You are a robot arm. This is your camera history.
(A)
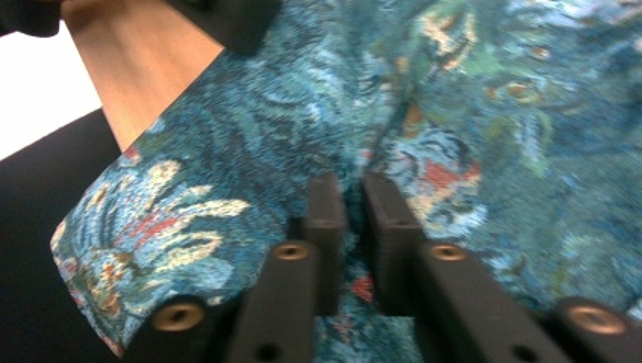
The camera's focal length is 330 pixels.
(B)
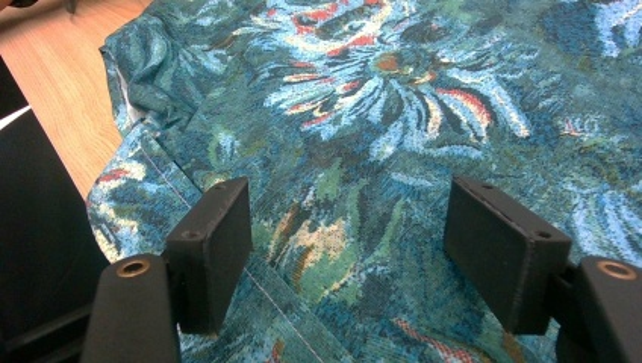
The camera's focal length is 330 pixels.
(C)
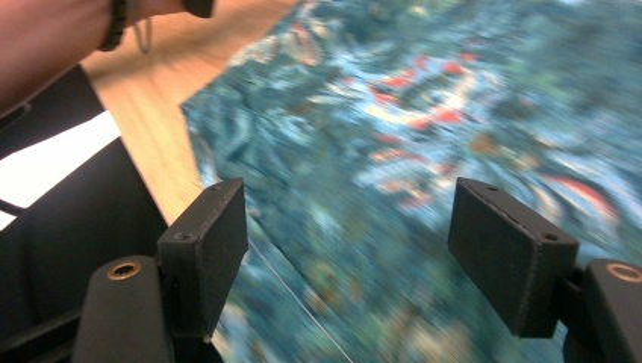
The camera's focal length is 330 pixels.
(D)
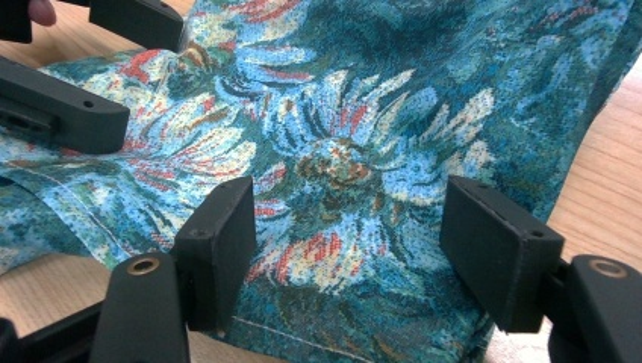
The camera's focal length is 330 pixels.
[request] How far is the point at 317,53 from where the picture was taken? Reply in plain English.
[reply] From the viewpoint of this photo, the point at 317,53 is 148 mm away.
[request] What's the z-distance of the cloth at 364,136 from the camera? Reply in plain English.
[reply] The cloth at 364,136 sits 129 mm from the camera.
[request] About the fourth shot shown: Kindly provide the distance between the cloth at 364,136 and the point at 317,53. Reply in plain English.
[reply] From the cloth at 364,136 to the point at 317,53 it is 48 mm.
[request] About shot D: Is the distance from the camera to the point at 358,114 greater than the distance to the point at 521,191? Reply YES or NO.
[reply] YES
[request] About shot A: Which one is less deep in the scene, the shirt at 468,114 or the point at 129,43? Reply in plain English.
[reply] Of the two, the shirt at 468,114 and the point at 129,43, the one nearest the camera is the shirt at 468,114.
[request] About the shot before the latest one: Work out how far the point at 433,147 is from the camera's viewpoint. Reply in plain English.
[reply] Along the camera's viewing axis, the point at 433,147 is 147 mm out.
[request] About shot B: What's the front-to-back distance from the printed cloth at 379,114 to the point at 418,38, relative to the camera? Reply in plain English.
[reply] Depth-wise, the point at 418,38 exceeds the printed cloth at 379,114 by 21 mm.
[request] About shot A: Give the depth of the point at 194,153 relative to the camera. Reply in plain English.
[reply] Looking through the camera, the point at 194,153 is about 104 mm away.
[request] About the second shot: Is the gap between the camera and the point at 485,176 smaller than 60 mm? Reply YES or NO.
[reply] NO
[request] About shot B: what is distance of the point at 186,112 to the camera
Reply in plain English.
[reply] The scene depth at the point at 186,112 is 129 mm.
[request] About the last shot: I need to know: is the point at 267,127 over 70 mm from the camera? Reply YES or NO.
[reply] YES
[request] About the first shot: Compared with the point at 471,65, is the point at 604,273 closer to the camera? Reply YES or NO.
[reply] YES
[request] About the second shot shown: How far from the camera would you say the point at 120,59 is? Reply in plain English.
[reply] The distance between the camera and the point at 120,59 comes out to 147 mm.
